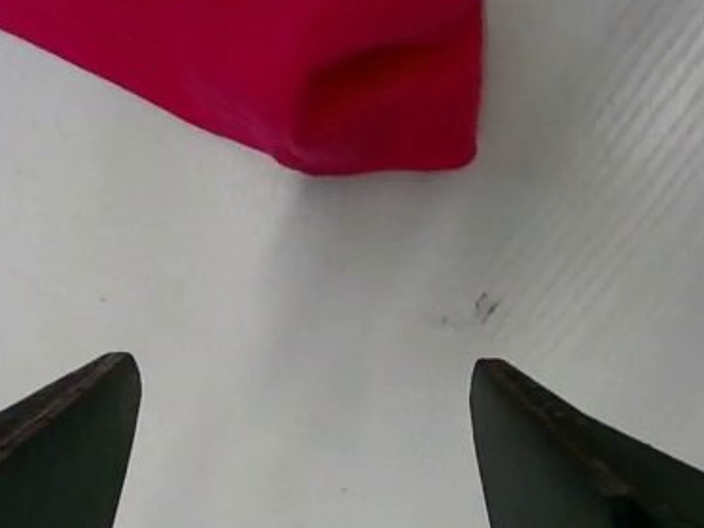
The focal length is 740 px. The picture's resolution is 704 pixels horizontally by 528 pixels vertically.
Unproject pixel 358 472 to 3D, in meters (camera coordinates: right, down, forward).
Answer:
(0.002, 0.069, 0.242)

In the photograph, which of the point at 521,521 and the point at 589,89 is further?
the point at 589,89

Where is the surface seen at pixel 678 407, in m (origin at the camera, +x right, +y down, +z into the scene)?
(0.092, 0.041, 0.209)

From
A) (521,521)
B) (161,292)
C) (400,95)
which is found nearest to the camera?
(521,521)

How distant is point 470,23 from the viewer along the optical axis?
0.564ft

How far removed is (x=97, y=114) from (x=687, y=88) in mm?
154

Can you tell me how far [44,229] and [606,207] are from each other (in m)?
0.17

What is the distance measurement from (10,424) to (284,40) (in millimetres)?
114

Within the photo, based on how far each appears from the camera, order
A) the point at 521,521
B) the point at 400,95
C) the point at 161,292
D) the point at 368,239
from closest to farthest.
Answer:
the point at 521,521
the point at 400,95
the point at 368,239
the point at 161,292

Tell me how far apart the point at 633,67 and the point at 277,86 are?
0.276ft

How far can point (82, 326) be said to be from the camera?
24.1 centimetres

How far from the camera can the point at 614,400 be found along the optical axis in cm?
21.2

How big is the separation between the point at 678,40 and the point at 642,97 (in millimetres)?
14

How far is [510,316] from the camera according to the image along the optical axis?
20.8 centimetres

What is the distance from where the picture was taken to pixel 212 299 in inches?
8.92

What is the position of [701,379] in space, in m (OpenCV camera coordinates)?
(0.096, 0.032, 0.204)

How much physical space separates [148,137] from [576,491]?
0.525 ft

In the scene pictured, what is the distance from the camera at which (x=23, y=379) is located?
25.6cm

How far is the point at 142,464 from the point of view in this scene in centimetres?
26.1

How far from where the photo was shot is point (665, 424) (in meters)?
0.21

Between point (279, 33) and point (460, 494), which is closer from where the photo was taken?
point (279, 33)

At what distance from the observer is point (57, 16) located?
195 mm

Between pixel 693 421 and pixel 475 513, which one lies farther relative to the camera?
pixel 475 513
